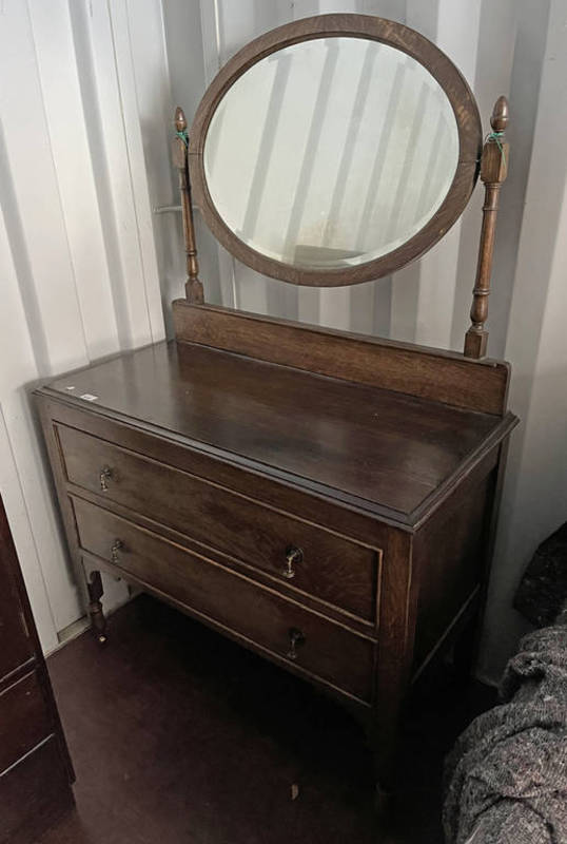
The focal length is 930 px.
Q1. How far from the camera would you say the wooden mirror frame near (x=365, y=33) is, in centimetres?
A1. 175.2

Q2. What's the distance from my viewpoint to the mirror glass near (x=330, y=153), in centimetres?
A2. 187.9

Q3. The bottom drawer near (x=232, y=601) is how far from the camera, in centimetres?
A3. 185.3

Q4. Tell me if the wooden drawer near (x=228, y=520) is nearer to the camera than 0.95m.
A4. nope

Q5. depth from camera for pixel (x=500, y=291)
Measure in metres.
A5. 1.880

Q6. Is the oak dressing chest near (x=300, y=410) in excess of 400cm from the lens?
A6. nope

